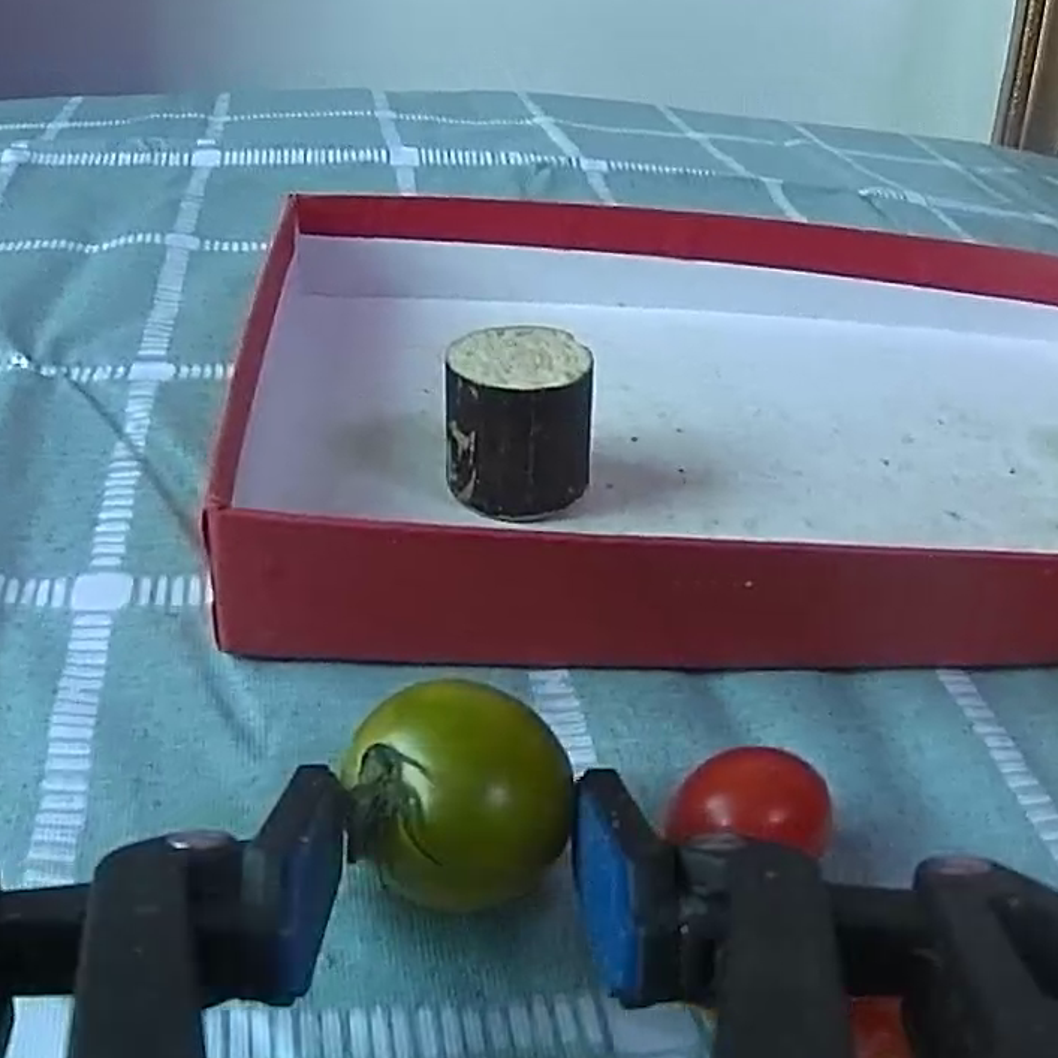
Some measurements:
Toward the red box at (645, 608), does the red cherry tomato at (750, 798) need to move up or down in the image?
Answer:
Up
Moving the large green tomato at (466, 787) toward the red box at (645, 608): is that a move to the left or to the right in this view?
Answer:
Right
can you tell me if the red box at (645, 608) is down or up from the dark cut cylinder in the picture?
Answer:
Down
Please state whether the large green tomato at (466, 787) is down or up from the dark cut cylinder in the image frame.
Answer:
Down
